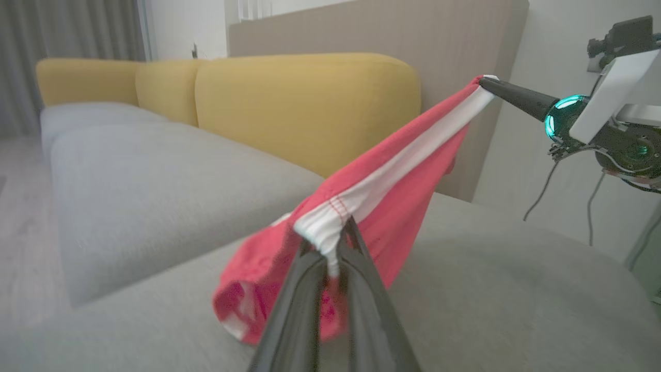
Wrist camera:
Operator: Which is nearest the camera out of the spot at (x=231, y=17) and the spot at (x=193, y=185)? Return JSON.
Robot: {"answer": "spot at (x=193, y=185)"}
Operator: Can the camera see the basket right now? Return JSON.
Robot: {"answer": false}
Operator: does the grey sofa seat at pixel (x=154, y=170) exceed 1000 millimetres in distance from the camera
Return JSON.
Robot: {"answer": false}
